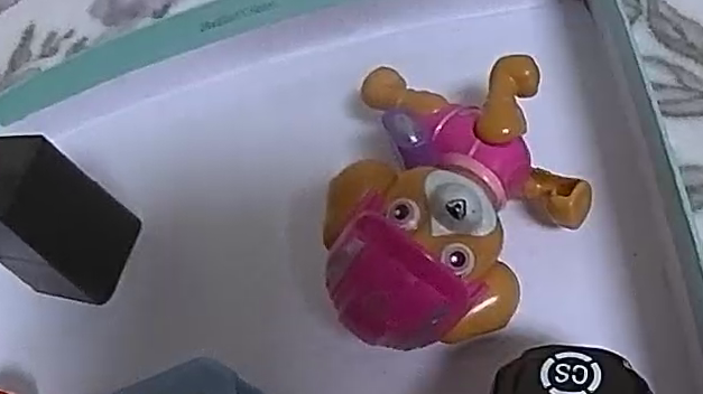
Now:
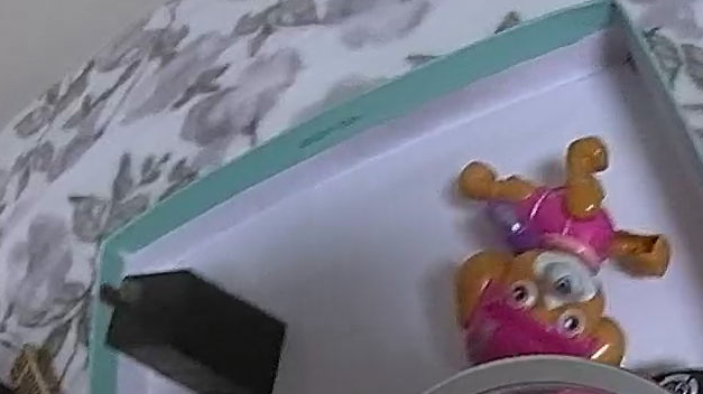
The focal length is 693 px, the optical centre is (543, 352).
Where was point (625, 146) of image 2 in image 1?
[562, 85]
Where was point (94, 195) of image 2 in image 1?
out of view
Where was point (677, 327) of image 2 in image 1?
[584, 293]
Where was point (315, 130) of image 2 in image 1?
[222, 13]
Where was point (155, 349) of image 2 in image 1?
out of view
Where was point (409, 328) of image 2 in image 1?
[273, 246]
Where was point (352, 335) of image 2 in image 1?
[210, 245]
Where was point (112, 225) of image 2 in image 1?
out of view
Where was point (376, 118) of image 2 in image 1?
[290, 10]
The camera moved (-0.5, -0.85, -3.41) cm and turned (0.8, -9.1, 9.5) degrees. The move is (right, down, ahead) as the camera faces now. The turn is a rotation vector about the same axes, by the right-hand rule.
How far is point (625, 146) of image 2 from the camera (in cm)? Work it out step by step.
Match in image 1: (562, 85)
Lens distortion: too large to triangulate
Depth by eye ~ 22.5 cm
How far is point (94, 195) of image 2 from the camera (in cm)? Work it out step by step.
Match in image 1: out of view, so can't triangulate
Depth by eye ~ 31.2 cm
